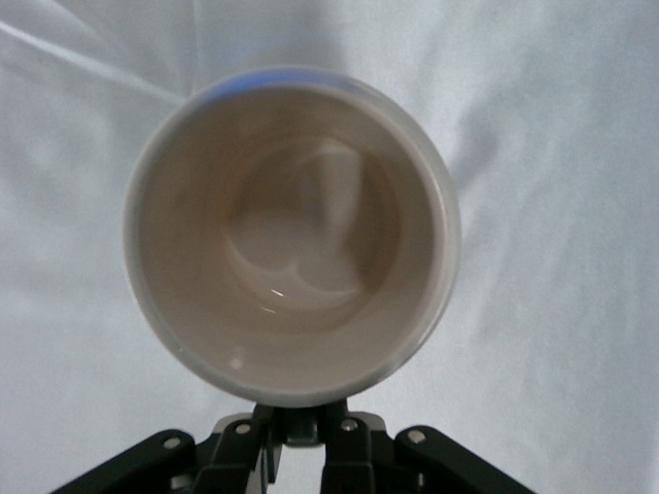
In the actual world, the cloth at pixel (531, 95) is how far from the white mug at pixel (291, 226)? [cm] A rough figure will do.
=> ~17 centimeters
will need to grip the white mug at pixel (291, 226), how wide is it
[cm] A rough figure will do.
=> ~11 centimeters
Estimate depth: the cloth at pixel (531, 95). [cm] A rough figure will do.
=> ~24 centimeters
